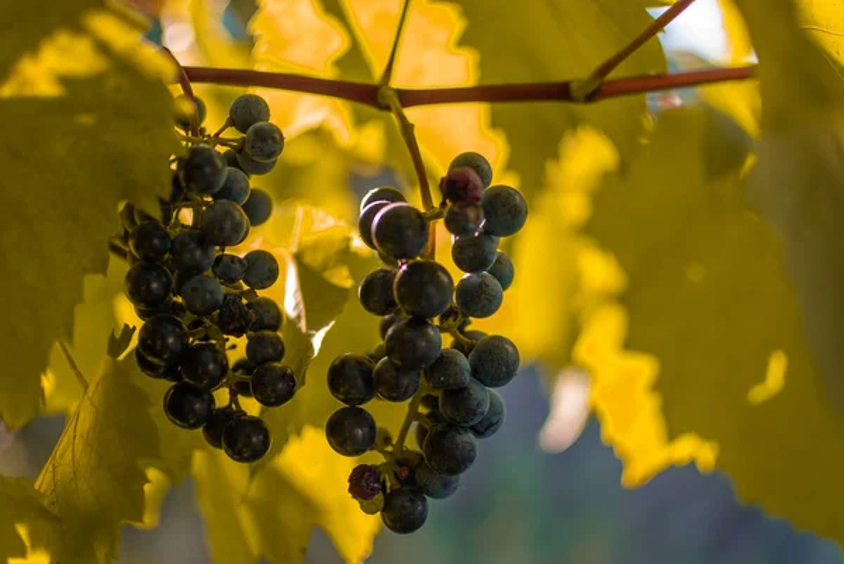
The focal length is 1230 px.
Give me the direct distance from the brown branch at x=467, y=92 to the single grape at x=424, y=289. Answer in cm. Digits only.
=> 8.7
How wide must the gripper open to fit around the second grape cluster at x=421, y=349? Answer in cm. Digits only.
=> 4.4
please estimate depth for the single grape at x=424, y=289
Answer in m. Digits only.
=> 0.279
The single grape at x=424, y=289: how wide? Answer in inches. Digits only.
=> 0.6
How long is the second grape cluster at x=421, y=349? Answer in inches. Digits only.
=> 3.6
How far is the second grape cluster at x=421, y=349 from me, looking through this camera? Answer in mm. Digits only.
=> 282
